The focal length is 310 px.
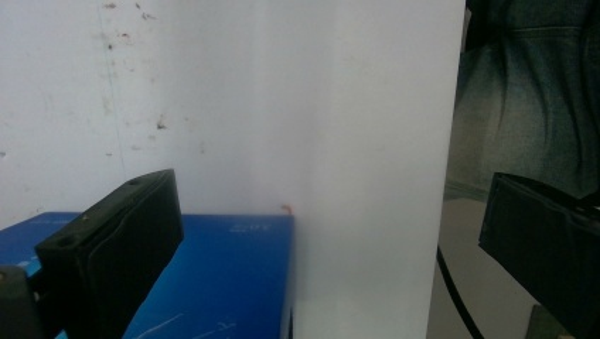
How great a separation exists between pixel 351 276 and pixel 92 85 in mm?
297

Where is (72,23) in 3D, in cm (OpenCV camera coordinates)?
(-19.0, -12.3, 25.4)

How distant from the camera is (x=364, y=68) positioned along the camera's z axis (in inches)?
10.13

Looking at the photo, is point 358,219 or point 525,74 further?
point 525,74

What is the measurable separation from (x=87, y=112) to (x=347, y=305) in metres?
0.31

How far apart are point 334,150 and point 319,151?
0.046ft

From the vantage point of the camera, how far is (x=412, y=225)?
0.956 feet

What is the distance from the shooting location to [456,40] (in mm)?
250

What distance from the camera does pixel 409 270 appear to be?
303mm

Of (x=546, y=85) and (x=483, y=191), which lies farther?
(x=483, y=191)

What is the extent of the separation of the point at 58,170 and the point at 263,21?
0.23 metres

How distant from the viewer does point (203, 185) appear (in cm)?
28.6

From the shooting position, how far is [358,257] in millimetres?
301

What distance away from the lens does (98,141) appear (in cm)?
27.9

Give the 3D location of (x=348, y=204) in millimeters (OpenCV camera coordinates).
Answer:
(45, 32, 287)

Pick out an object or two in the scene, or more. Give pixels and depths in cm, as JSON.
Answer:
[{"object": "box", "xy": [228, 283], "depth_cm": 18.8}]

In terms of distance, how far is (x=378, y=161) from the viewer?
27.7 cm
